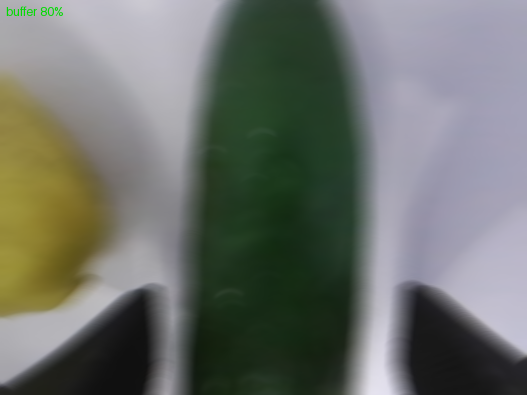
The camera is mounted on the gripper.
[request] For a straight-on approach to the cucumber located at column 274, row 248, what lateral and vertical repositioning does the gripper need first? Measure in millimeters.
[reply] 1 millimeter to the left, 27 millimeters up
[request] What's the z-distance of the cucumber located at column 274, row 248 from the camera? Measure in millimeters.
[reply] approximately 99 millimeters
